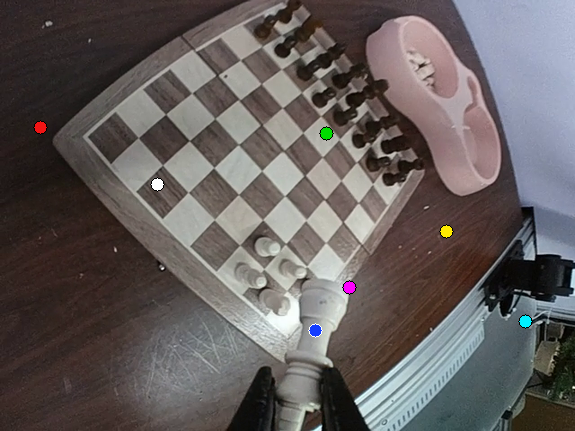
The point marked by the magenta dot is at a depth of 34 cm.
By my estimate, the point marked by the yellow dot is 42 cm from the camera.
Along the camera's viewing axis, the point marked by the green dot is 29 cm out.
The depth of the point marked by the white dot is 22 cm.
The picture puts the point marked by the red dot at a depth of 19 cm.
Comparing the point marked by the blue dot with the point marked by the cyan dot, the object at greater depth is the point marked by the cyan dot.
